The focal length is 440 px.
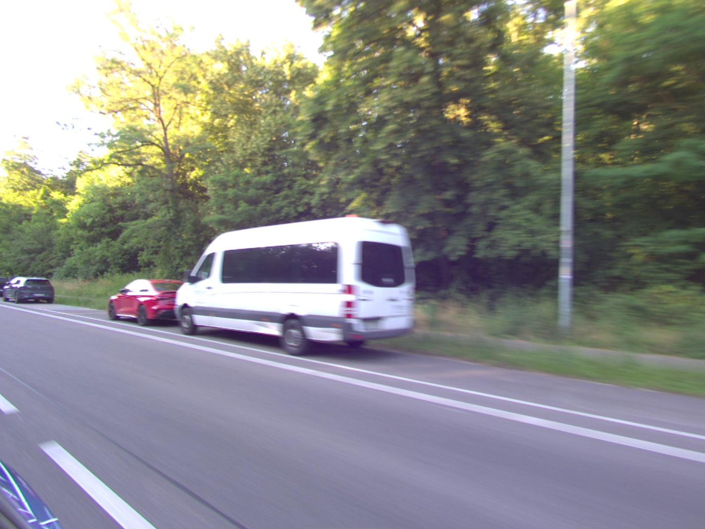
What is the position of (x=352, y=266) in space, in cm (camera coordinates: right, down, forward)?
(1, 3, 771)

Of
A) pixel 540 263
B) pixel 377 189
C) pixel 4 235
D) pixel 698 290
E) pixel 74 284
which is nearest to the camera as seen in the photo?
pixel 698 290

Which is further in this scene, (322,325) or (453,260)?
(453,260)

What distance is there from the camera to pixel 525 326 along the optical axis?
1167 cm

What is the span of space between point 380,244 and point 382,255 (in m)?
0.21

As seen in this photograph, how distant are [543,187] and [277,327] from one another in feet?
28.0

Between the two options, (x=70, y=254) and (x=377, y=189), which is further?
(x=70, y=254)

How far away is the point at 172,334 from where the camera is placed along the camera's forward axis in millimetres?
12038

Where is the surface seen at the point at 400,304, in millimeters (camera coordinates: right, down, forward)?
(926, 749, 8503)

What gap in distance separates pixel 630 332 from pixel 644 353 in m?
0.53

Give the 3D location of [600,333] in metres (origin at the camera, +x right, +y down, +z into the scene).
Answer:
(6.12, 1.66, 10.74)

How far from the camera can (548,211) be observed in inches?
475

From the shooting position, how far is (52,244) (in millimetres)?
49108

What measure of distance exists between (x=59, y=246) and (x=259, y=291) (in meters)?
46.7

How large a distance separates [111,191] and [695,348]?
141 feet

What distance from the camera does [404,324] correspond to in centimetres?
862

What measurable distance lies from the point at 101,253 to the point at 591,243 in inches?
1544

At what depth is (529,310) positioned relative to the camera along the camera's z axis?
12299 mm

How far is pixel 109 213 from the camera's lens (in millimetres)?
42156

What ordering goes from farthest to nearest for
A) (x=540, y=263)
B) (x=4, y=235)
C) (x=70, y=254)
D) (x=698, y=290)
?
(x=4, y=235) → (x=70, y=254) → (x=540, y=263) → (x=698, y=290)

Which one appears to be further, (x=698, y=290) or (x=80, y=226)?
(x=80, y=226)

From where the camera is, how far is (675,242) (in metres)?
11.1

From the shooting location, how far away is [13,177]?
228 ft
